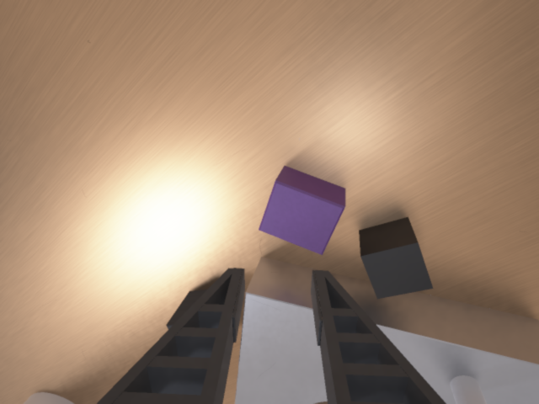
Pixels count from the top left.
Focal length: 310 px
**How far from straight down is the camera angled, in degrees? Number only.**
27

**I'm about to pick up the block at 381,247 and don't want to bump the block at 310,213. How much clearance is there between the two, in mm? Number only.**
16

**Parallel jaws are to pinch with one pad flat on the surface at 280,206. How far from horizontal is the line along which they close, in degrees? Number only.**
90

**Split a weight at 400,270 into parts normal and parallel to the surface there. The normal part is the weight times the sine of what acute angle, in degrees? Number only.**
90

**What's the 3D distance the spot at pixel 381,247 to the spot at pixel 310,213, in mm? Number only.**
38

